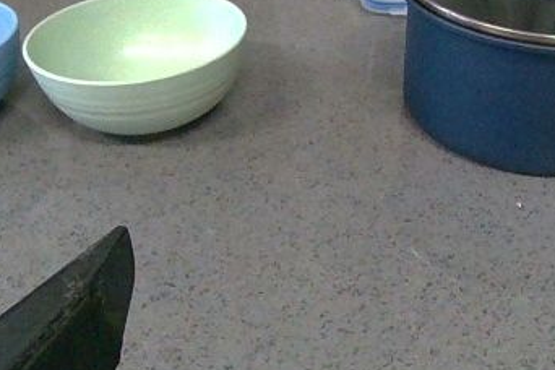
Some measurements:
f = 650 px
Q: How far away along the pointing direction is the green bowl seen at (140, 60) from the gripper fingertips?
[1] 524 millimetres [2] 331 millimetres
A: 2
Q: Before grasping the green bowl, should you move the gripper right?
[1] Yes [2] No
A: 2
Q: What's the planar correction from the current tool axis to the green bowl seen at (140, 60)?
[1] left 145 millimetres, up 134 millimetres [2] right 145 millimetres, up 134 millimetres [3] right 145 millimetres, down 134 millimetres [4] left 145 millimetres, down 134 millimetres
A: 4
